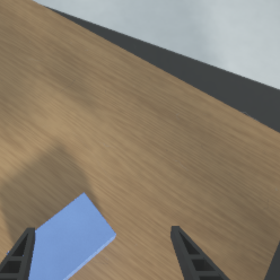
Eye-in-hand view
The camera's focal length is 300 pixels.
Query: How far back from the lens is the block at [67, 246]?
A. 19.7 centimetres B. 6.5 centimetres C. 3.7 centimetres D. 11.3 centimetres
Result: A
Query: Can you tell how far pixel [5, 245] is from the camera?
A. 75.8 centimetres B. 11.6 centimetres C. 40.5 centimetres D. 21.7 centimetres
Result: D
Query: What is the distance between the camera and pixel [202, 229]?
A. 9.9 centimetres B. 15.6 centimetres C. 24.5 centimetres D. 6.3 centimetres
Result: C
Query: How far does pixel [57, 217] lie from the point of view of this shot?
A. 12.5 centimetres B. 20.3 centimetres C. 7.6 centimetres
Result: B
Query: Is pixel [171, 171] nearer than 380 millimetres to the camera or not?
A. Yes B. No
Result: A
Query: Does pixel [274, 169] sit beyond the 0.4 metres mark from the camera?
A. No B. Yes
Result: A
